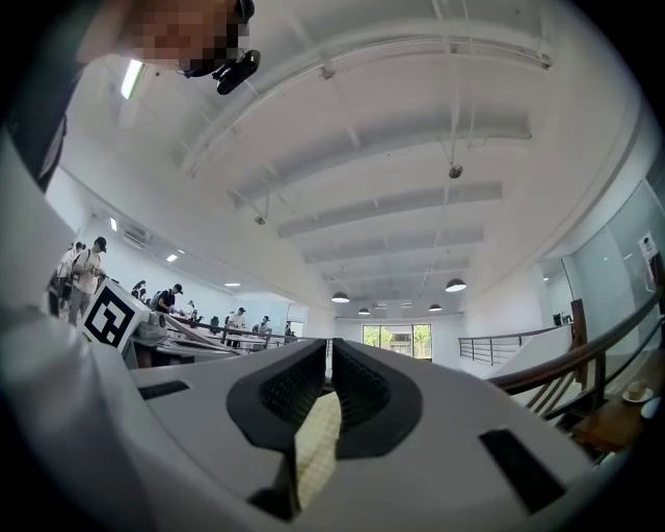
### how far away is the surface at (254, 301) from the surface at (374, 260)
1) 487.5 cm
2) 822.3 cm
1

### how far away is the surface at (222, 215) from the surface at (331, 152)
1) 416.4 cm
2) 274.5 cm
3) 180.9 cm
2

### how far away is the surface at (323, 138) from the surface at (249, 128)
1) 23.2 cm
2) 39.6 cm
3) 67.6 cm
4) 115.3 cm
4

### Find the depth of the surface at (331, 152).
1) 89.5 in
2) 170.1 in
1

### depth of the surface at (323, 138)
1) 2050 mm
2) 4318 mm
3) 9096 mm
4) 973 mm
1

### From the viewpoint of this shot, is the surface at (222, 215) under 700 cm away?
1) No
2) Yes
2

